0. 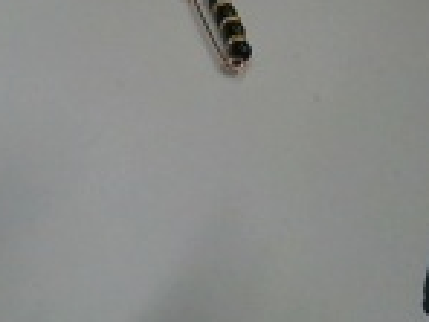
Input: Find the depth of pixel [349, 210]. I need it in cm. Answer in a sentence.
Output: As far as I can tell, pixel [349, 210] is 20.4 centimeters from the camera.
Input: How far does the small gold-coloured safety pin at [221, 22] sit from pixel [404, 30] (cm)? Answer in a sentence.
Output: distance from pixel [404, 30] to the small gold-coloured safety pin at [221, 22] is roughly 8.5 centimeters
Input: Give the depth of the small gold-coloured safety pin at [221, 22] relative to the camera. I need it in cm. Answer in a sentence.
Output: Along the camera's viewing axis, the small gold-coloured safety pin at [221, 22] is 23.4 centimeters out.
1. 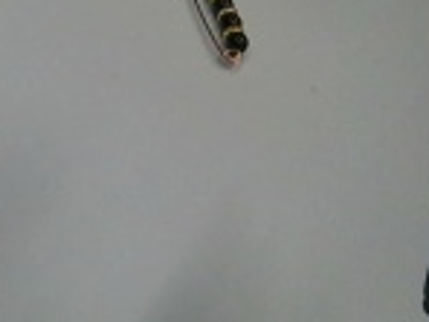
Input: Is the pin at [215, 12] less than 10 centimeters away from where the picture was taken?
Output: no
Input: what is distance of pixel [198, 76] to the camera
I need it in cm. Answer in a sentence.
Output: Along the camera's viewing axis, pixel [198, 76] is 21.7 centimeters out.
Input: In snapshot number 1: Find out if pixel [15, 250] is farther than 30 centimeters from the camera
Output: no
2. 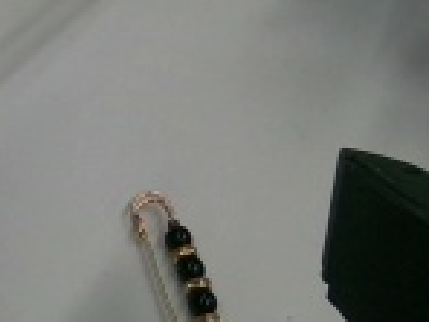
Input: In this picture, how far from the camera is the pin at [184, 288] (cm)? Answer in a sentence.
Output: The pin at [184, 288] has a depth from the camera of 16.9 centimeters.
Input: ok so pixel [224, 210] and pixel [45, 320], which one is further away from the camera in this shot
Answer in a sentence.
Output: Between pixel [224, 210] and pixel [45, 320], the greater distance from the camera belongs to pixel [224, 210].
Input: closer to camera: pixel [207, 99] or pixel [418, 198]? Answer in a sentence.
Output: Comparing how far pixel [207, 99] and pixel [418, 198] are from the camera, the nearer is pixel [418, 198].
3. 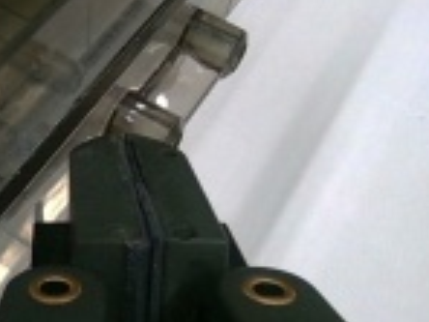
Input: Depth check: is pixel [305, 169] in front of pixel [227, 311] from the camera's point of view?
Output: no
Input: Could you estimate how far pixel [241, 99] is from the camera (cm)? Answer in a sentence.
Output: From where the picture was taken, pixel [241, 99] is about 23.2 centimeters away.
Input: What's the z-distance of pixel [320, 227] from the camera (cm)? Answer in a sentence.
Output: The distance from the camera to pixel [320, 227] comes out to 21.0 centimeters.
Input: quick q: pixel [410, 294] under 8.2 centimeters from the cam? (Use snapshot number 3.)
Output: no
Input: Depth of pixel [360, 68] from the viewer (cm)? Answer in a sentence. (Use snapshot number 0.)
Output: From where the picture was taken, pixel [360, 68] is about 25.3 centimeters away.
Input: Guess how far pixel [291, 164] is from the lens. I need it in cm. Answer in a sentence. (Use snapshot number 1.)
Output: The depth of pixel [291, 164] is 20.5 centimeters.
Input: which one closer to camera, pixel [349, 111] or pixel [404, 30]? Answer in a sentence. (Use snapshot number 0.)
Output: Looking at pixel [349, 111] and pixel [404, 30], what sits nearer the lens is pixel [349, 111].
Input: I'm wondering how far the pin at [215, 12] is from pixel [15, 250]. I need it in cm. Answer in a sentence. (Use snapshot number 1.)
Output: The distance separating pixel [15, 250] and the pin at [215, 12] is roughly 12.2 centimeters.
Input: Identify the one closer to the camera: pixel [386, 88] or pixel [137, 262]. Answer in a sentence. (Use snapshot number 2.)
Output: Measured from the camera, the closer of pixel [386, 88] and pixel [137, 262] is pixel [137, 262].
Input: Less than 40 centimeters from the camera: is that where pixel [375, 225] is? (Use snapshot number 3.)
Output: yes
